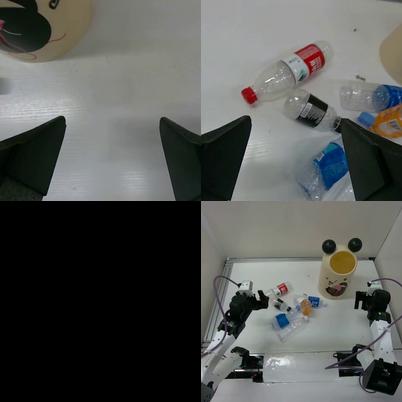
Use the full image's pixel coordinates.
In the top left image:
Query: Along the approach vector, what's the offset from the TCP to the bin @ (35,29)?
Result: 10.5 cm.
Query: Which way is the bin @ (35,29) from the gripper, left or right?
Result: Left.
